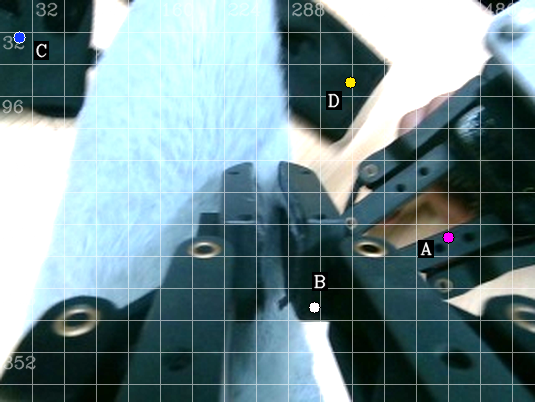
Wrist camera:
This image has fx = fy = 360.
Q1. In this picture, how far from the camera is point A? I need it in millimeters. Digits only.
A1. 133

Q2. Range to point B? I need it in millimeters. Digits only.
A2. 82

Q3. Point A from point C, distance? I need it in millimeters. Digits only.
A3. 218

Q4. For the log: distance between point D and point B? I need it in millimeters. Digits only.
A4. 184

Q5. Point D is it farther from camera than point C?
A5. Yes.

